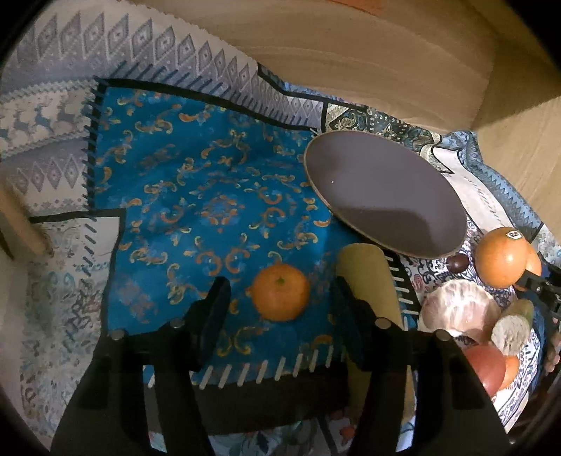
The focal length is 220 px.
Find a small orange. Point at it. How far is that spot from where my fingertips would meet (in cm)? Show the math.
Where the fingertips would meet: pixel (280, 282), depth ≈ 13.1 cm
Small orange: pixel (279, 288), depth ≈ 11.1 cm
Forward = object depth - fingertip depth = 11.1 - 13.1 = -2.0 cm
Right of the fingertips ≈ 0.0 cm
Down from the fingertips ≈ -0.2 cm
Straight-line distance = sqrt(forward^2 + right^2 + down^2) = sqrt((-2.0)^2 + 0.0^2 + (-0.2)^2) = 2.0 cm
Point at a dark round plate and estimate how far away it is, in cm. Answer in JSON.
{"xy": [388, 193], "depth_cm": 20.3}
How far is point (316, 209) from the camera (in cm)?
18.2
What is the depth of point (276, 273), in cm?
11.6
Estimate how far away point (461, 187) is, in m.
0.247
